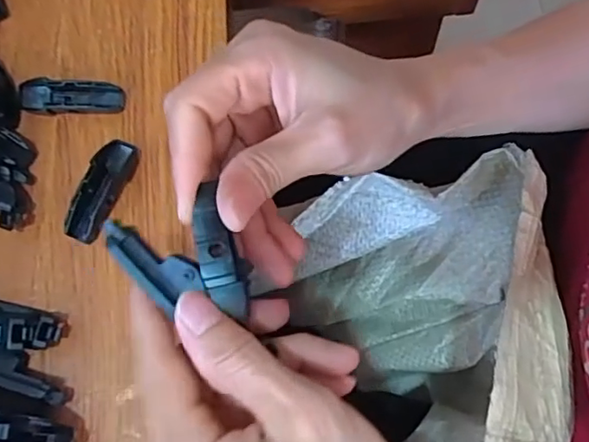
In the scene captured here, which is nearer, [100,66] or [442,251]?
[100,66]

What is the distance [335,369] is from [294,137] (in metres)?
0.087

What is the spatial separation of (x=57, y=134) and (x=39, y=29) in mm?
68

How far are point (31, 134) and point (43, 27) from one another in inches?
2.64

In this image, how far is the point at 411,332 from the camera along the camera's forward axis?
41.6 centimetres

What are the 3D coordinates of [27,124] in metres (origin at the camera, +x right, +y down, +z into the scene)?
(-0.142, -0.051, 0.305)

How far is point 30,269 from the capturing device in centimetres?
28.3

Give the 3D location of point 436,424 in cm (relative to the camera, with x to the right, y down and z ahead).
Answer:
(8.9, 12.8, 36.1)

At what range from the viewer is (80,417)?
0.259m

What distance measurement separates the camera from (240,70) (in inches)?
8.02

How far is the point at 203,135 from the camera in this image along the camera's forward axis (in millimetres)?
203

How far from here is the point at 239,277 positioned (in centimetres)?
19.7

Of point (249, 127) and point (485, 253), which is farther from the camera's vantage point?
point (485, 253)

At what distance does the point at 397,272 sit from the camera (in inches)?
15.83

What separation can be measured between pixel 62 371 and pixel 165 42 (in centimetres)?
18.1

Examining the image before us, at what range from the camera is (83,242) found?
28.3cm

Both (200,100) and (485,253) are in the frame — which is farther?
(485,253)

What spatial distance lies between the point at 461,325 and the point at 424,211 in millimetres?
100

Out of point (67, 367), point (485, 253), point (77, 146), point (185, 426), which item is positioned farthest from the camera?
point (485, 253)

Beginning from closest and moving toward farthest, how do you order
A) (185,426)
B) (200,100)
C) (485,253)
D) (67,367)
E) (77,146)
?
(185,426)
(200,100)
(67,367)
(77,146)
(485,253)

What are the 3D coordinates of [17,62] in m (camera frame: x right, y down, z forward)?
(-0.153, -0.088, 0.317)

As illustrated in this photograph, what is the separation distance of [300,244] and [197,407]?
7.8cm

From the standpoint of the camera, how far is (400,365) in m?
0.422
